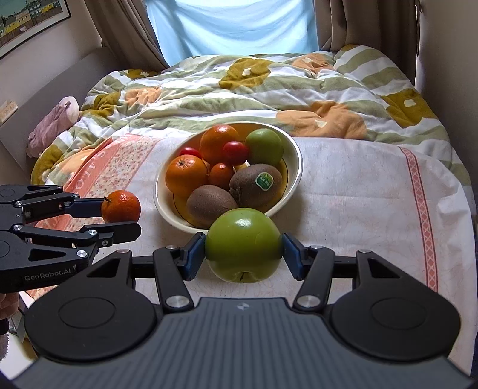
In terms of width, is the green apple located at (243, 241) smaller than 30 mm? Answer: No.
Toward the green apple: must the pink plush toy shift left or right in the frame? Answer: Right.
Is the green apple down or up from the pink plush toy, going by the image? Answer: Down.
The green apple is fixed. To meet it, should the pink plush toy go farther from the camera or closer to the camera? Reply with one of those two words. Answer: Closer.
